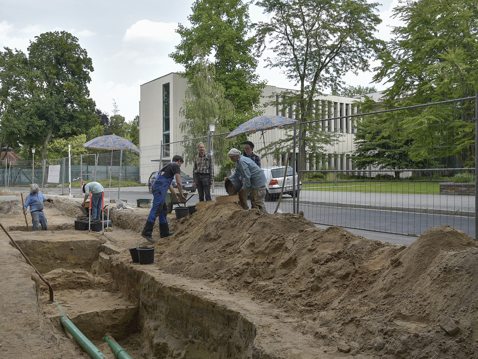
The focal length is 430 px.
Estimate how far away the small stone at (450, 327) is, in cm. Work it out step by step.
Edge pixels: (442, 319), (455, 333)
Physical span ≈ 12.7 cm
Apparent span = sqrt((455 - 442)^2 + (333 - 319)^2) = 19 px
Distance = focal length * physical span / apparent span = 430 * 12.7 / 19 = 287.4 cm
